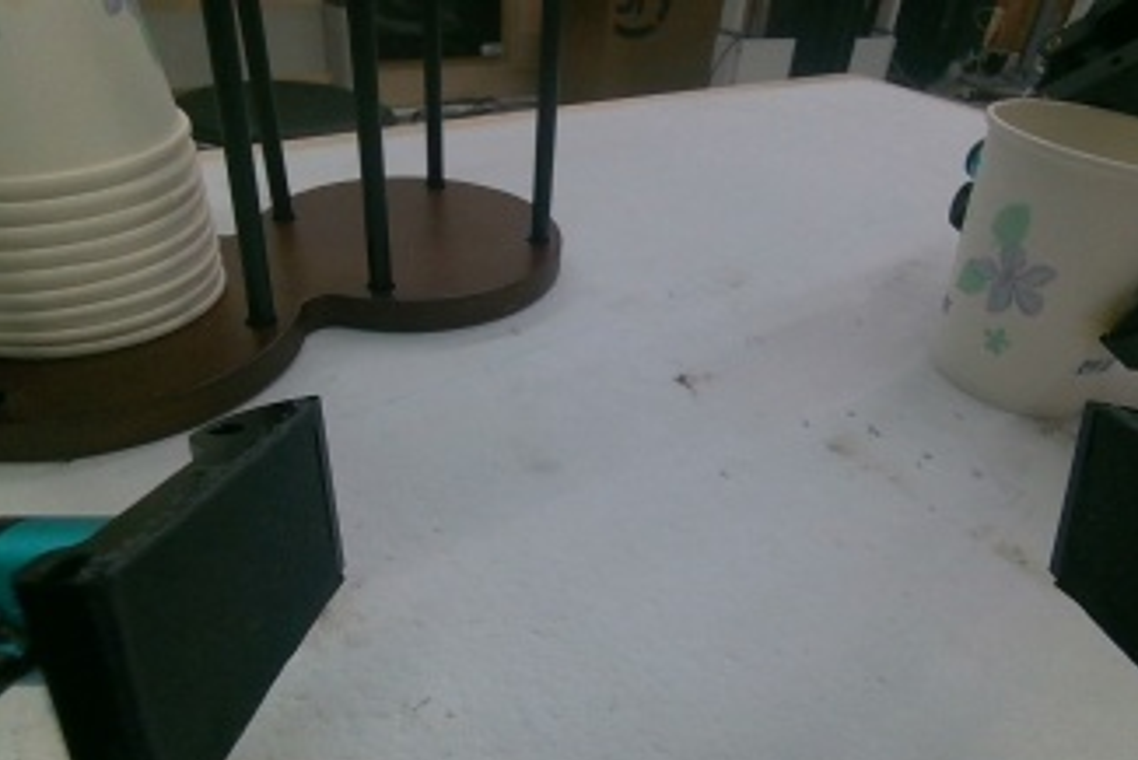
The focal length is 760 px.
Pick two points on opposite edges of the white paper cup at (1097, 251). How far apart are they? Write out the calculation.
Real size ≈ 9.7 cm
Opposite edges: (1058, 415), (1129, 118)
Size in pixels = √((1129 - 1058)² + (415 - 118)²) = 305 px
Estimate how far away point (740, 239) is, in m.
0.33
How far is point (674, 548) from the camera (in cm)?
17.5
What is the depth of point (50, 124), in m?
0.16
